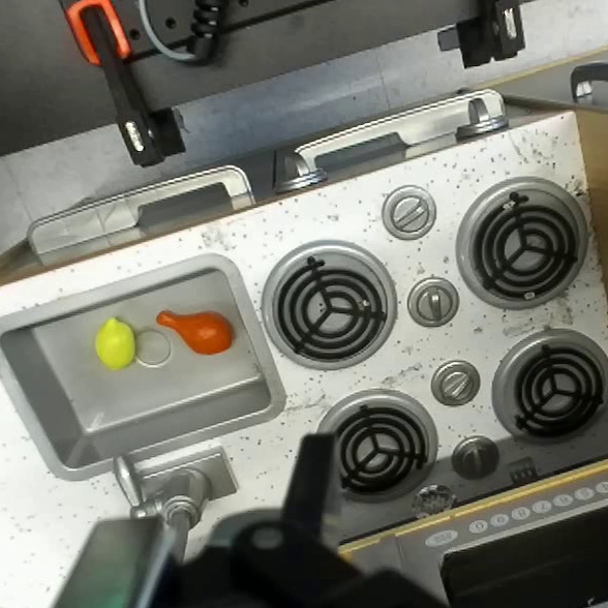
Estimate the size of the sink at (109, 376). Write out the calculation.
Real span ~ 24.8 cm
Opposite edges: (16, 406), (262, 328)
Span in pixels = sqrt((262 - 16)**2 + (406 - 328)**2) = 258 px
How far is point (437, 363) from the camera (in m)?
0.82
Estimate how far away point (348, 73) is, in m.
1.18
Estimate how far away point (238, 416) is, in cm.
79.8
